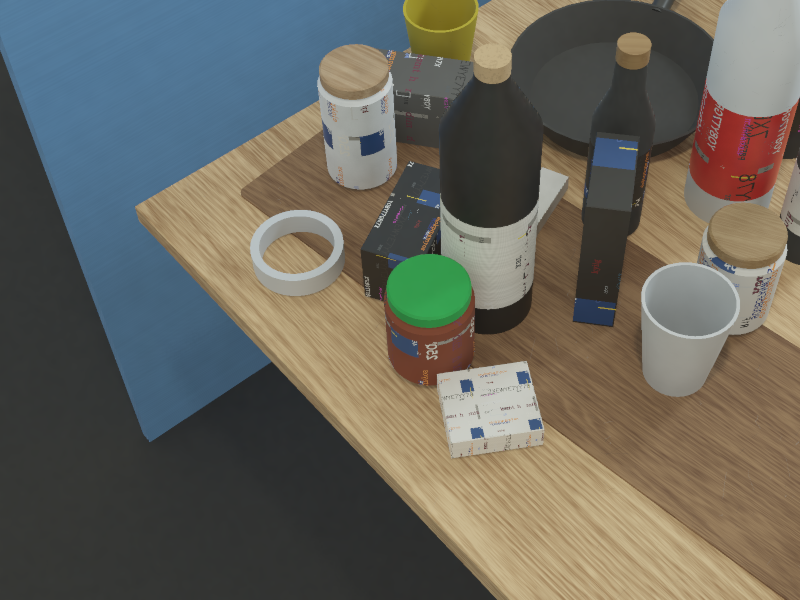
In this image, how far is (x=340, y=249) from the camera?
1.26 meters

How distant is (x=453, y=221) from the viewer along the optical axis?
3.653 feet

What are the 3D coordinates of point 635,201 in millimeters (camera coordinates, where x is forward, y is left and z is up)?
(1251, -232, 97)

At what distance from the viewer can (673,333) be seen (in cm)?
108.0

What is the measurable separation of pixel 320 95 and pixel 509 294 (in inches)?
11.07

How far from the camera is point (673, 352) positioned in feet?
3.62

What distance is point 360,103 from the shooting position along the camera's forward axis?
124.4 cm

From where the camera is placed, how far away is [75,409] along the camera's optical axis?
81.77 inches

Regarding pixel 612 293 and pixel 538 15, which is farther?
pixel 538 15

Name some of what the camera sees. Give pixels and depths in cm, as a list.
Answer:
- jar (358, 116): 125.4 cm

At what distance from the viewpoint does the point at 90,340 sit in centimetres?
216.3

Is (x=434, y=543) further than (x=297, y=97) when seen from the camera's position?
Yes

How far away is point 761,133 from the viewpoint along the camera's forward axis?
46.83 inches

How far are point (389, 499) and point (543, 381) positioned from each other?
2.674 feet

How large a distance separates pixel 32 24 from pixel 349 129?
0.40m

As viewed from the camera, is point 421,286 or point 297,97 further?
point 297,97

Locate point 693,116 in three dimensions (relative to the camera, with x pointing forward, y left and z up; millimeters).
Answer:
(1391, -322, 201)

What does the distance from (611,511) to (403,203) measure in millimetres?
356
